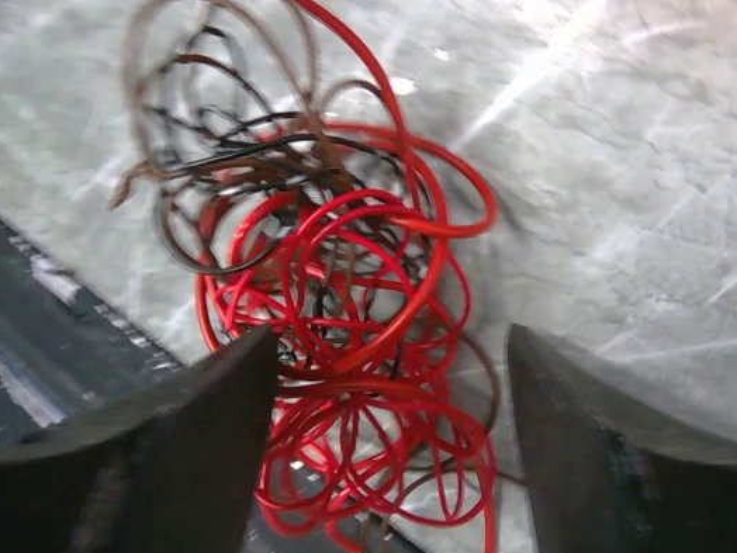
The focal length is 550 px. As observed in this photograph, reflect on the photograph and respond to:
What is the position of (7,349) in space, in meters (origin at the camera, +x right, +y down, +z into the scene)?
(-0.175, 0.035, 0.282)

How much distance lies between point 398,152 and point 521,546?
12.8 cm

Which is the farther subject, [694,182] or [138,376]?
[138,376]

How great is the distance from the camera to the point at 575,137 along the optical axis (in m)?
0.145

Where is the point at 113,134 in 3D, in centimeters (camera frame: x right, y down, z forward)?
(-10.2, -5.7, 22.9)

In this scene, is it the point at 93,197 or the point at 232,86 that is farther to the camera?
the point at 93,197

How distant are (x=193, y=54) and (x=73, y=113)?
70 mm

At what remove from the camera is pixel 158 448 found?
8.2 cm

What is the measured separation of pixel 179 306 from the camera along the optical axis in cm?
22.6

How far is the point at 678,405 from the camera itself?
14.3 centimetres

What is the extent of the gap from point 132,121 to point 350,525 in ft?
0.573

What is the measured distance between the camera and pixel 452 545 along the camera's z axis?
183mm

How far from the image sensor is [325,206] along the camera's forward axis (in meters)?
0.143

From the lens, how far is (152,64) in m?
0.214

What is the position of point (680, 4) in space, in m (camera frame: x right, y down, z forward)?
(0.077, -0.067, 0.129)

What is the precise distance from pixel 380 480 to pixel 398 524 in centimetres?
1.8

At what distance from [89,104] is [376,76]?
13.5 centimetres

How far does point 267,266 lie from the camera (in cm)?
15.9

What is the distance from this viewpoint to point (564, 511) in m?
0.090

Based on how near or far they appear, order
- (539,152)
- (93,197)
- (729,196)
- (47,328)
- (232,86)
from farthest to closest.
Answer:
(47,328), (93,197), (232,86), (539,152), (729,196)

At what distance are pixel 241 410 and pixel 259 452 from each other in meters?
0.019

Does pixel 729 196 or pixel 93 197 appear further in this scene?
pixel 93 197

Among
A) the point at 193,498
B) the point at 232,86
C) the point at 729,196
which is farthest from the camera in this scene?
the point at 232,86
